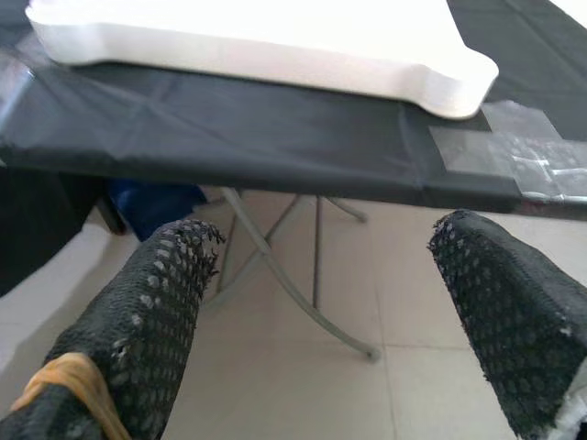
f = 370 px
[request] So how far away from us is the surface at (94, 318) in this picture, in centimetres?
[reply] 6.2 cm from the camera.
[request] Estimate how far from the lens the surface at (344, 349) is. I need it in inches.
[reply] Depth: 36.1 in.
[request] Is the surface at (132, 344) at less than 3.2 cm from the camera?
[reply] no
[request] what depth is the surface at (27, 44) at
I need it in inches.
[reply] Close to 12.3 in.
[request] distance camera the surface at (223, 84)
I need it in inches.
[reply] Estimated at 11.4 in.
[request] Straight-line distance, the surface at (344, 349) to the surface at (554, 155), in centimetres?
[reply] Roughly 76.6 cm.
